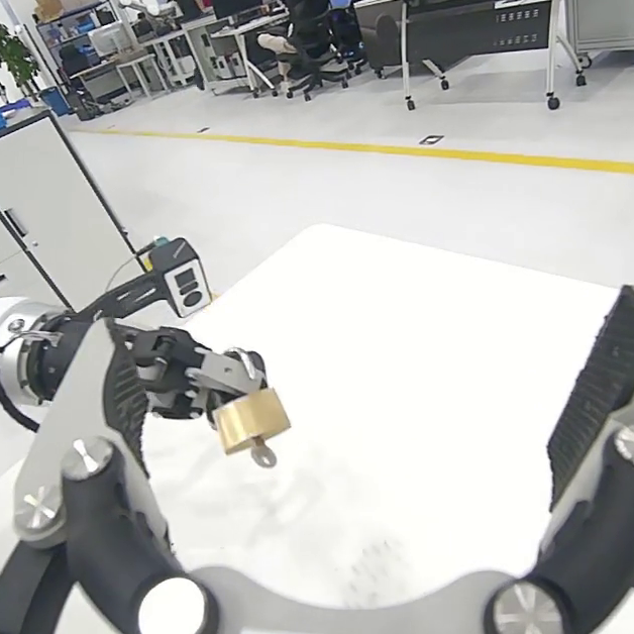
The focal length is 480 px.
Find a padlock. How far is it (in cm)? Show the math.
Location: (250, 419)
Edges: (222, 446), (286, 417)
Span in the image = √((286 - 222)² + (446 - 417)²) = 70 px
Actual span ≈ 4.6 cm
Distance = focal length · actual span / span in the image = 480 · 4.6 / 70 = 31.5 cm
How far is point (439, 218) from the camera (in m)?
2.257
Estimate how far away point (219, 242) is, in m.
2.771
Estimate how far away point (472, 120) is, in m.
3.060
